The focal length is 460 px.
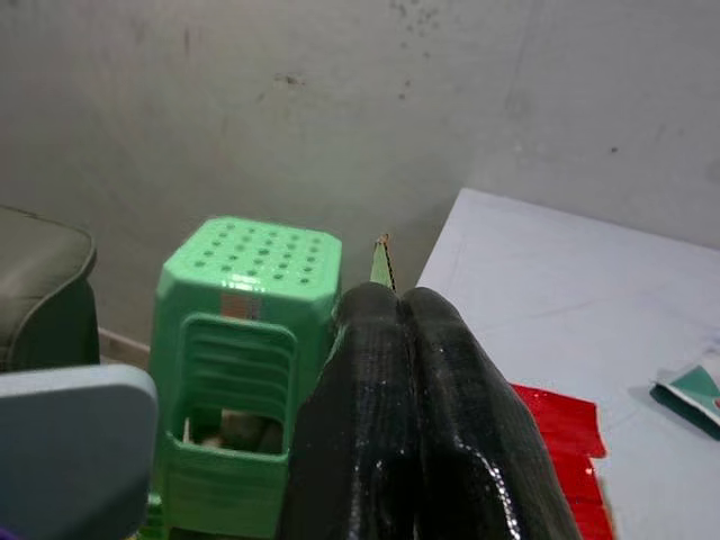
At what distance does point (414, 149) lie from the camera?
0.854 meters

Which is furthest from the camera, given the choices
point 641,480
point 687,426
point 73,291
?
point 73,291

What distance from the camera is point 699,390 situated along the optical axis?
30.8 centimetres

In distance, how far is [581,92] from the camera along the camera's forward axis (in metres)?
0.811

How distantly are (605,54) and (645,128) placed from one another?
6.00 inches

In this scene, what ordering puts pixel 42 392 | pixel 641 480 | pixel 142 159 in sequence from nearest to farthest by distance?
pixel 641 480
pixel 42 392
pixel 142 159

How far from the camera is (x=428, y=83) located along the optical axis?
2.684 ft

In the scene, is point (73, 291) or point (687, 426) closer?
point (687, 426)

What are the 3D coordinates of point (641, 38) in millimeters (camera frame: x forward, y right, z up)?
(797, 482, 417)

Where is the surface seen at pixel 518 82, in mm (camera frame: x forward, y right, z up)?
(805, 267, 342)

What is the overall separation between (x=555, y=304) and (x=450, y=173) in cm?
47.9

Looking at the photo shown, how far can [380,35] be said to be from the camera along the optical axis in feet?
2.635

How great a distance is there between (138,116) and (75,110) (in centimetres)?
16.3

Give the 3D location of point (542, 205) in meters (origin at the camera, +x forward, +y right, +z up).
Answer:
(0.859, 0.330, 0.131)

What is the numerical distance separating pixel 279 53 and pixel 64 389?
696mm

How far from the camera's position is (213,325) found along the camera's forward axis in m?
0.670

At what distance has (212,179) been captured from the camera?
3.160 ft

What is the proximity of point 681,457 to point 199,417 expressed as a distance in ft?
2.252

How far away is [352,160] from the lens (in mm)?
880

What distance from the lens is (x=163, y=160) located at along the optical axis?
976 millimetres

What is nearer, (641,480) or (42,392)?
(641,480)

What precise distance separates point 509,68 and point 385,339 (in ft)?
2.811
